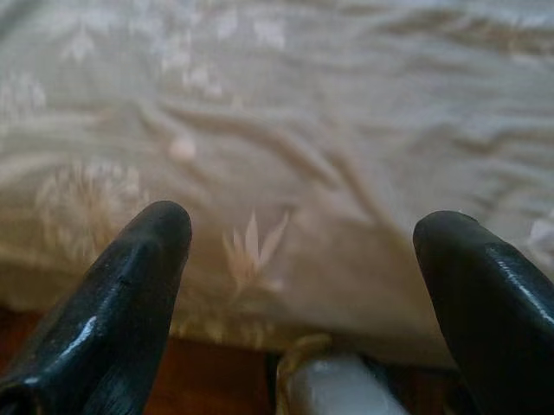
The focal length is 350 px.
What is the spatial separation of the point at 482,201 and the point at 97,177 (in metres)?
0.299

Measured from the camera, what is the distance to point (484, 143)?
0.291 m

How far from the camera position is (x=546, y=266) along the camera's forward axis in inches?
10.15

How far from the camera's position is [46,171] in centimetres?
26.4

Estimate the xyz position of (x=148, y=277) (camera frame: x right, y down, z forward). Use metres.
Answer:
(-0.026, 0.014, 0.069)

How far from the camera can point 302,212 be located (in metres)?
0.264

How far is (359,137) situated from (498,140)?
12.1 centimetres

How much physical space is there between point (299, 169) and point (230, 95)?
0.089 meters

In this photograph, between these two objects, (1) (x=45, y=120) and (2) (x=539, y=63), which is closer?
(1) (x=45, y=120)

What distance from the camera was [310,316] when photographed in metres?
0.272

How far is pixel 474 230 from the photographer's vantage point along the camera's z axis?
83 millimetres

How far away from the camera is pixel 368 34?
32.9cm

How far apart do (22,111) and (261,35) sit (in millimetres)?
211

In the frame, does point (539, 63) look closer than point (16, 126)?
No

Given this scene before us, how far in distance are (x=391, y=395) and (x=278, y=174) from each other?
17.7 cm

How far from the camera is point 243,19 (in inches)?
12.91

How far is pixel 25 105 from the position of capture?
280 mm

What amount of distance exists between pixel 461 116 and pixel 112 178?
0.293 m

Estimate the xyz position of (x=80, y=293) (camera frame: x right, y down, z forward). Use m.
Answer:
(-0.034, 0.015, 0.061)

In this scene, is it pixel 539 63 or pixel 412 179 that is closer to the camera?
pixel 412 179

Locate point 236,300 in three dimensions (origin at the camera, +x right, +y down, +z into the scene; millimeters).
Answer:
(-32, 72, 274)
